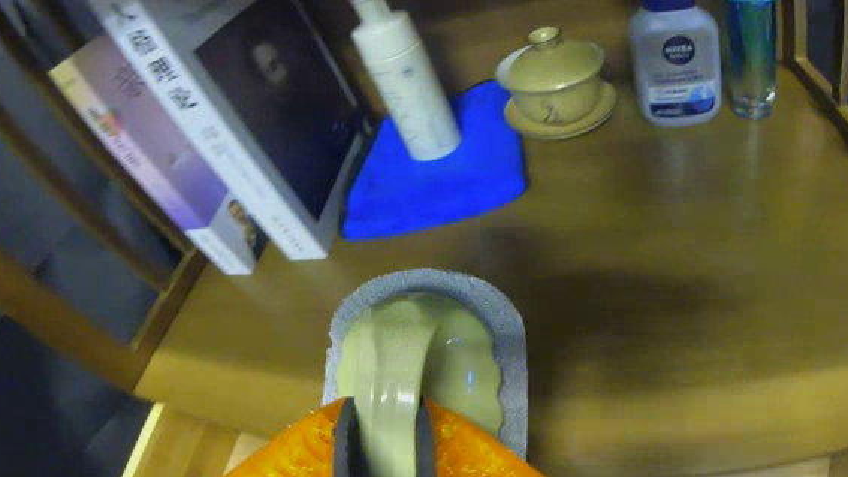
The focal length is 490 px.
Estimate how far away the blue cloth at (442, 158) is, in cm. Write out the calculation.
True size ≈ 13.0 cm
Endpoints: (354, 183), (518, 138)
Size in pixels = √((518 - 354)² + (183 - 138)²) = 170 px
Distance from the camera = focal length · true size / size in pixels = 490 · 13.0 / 170 = 37.5 cm
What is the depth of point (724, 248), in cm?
23.6
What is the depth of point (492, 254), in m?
0.306
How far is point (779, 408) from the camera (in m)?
0.156
